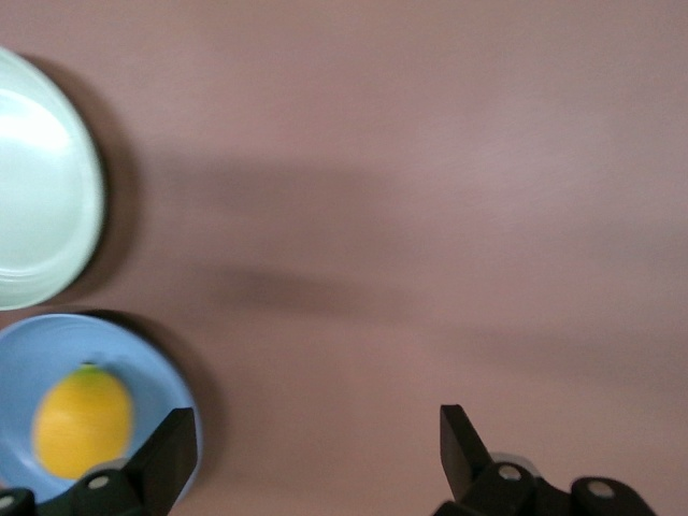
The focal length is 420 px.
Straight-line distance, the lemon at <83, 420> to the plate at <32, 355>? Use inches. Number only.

3.7

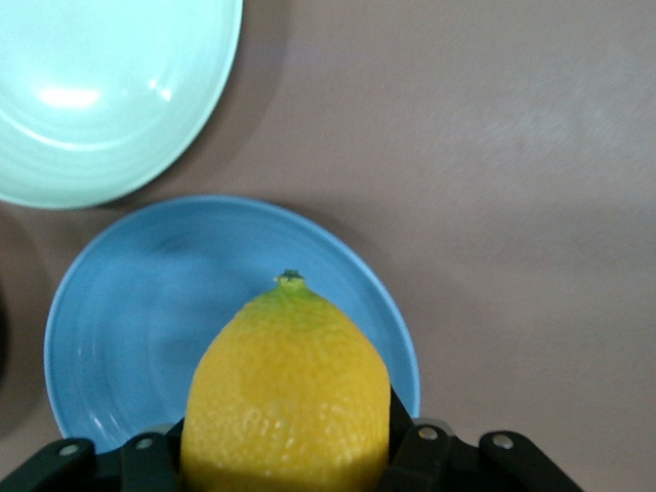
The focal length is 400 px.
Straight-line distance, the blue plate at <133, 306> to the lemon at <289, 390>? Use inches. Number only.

6.0

